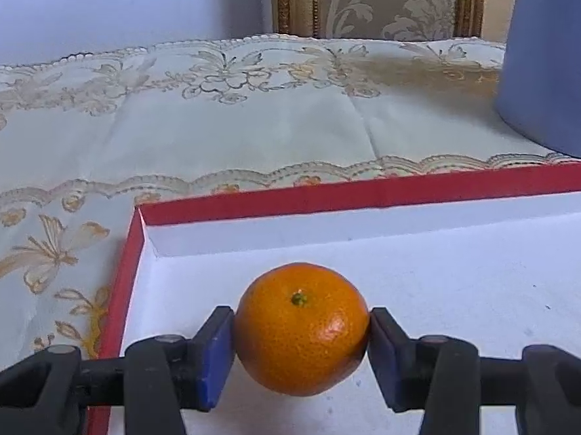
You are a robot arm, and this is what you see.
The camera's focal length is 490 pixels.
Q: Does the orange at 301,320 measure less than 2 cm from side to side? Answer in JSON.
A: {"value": false}
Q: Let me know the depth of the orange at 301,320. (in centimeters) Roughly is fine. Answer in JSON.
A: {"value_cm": 13}
